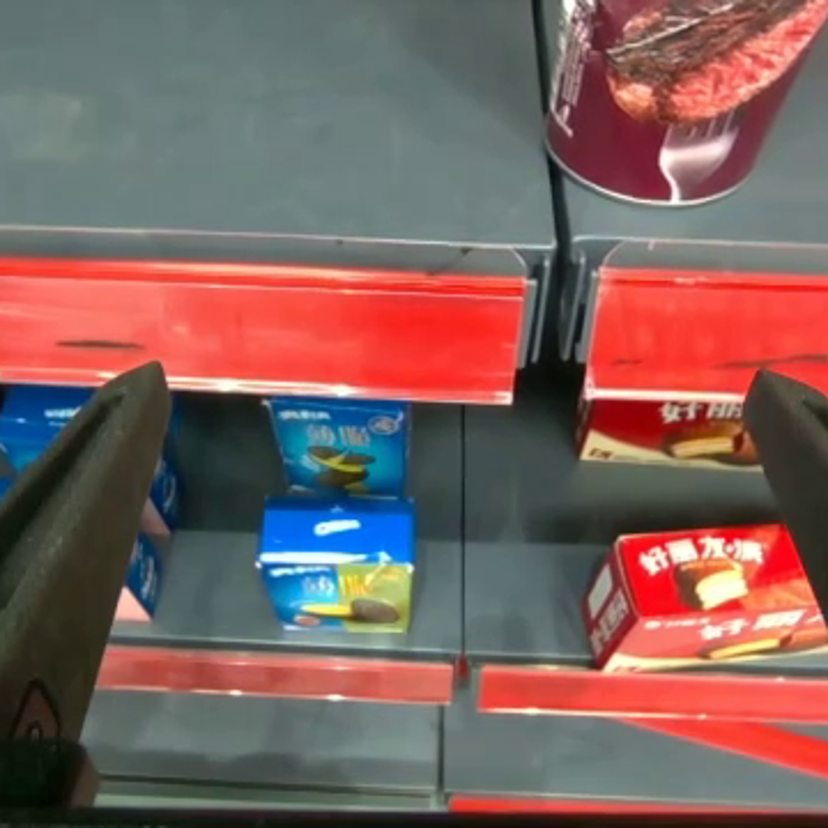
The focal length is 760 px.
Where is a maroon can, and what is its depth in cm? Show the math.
Location: (675, 77)
Edge pixels: (553, 102), (780, 102)
Span in the image = 780 − 553 = 227 px
Real span ≈ 5.8 cm
Depth = focal length × real span ÷ span in the image = 760 × 5.8 ÷ 227 = 19.4 cm
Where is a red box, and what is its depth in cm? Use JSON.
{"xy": [700, 599], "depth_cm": 44.6}
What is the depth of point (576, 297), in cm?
21.2
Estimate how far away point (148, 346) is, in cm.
22.8
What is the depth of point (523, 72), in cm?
25.6
